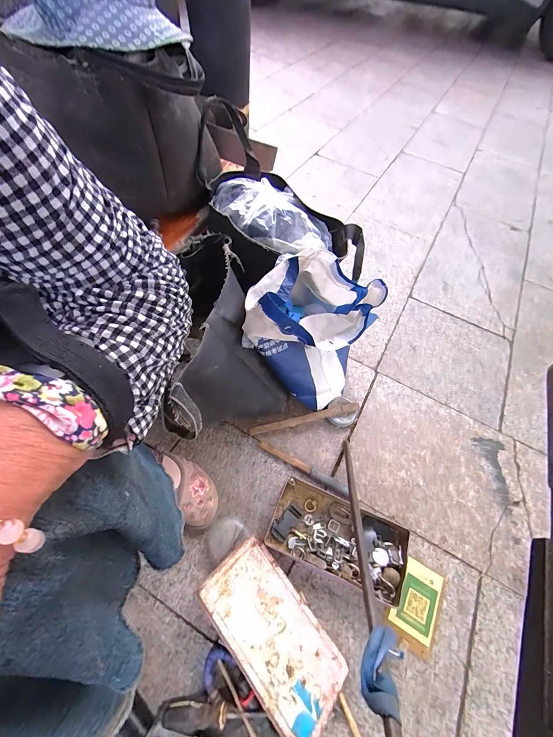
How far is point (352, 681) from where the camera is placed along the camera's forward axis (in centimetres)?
41.8

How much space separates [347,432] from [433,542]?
234mm

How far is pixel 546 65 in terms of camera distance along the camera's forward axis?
1161 mm

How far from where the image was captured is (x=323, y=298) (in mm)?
565

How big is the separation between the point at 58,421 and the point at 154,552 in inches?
6.27

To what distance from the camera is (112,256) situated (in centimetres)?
19.0

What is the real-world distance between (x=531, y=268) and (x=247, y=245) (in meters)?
0.842

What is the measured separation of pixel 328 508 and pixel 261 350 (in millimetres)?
306

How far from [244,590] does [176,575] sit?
0.119 meters

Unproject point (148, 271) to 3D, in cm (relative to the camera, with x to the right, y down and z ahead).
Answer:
(-9.0, -6.8, 20.7)

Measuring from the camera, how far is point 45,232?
163 mm

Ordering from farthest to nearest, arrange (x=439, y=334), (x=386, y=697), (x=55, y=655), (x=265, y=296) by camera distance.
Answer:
(x=439, y=334) → (x=265, y=296) → (x=386, y=697) → (x=55, y=655)

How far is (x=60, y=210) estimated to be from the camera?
0.531 ft

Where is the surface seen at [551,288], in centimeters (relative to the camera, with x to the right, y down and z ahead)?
(76.4, -22.3, 82.0)

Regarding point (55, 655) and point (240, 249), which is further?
point (240, 249)

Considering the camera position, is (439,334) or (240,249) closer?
(240,249)

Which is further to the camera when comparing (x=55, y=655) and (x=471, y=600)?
(x=471, y=600)

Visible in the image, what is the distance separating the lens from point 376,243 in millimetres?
949

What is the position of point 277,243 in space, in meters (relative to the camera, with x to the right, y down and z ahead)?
(0.001, -0.235, 0.554)

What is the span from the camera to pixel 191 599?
45.7 cm

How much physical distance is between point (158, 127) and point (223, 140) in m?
0.467

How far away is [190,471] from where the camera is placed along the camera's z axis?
1.677 feet

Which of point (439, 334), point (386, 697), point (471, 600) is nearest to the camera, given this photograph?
point (386, 697)
